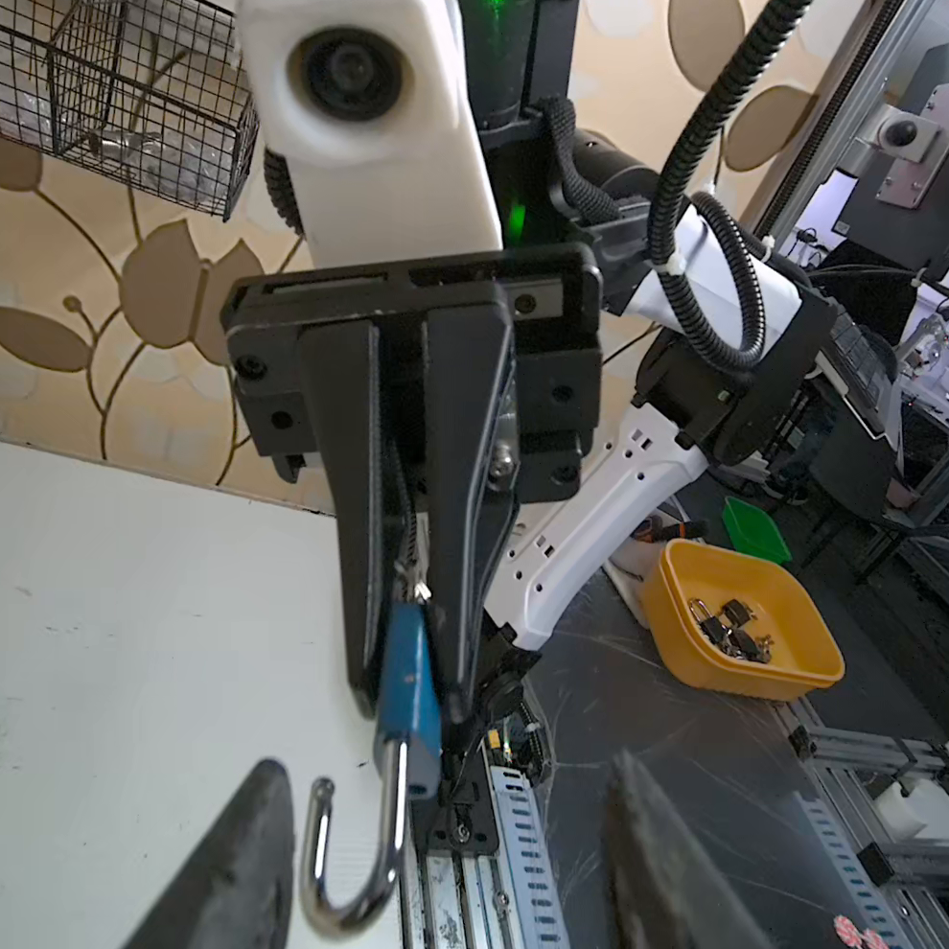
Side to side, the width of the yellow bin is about 26.0 cm.
